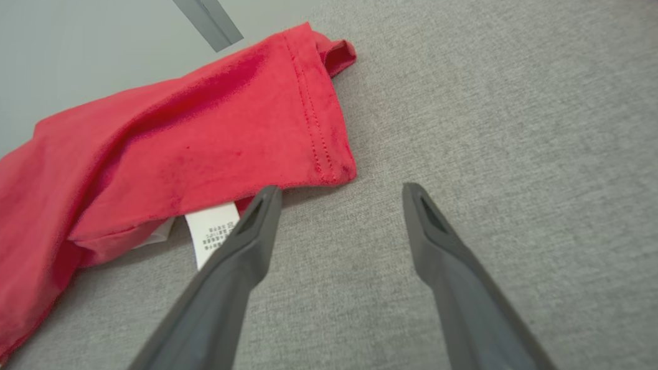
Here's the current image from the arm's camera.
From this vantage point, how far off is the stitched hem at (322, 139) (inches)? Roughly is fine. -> 5 in
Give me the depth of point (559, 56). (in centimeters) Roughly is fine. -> 14 cm
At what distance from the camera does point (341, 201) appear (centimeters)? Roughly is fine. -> 14 cm
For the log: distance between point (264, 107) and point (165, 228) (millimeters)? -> 88 mm
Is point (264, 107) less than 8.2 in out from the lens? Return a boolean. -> true
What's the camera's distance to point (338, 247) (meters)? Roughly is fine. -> 0.13 m
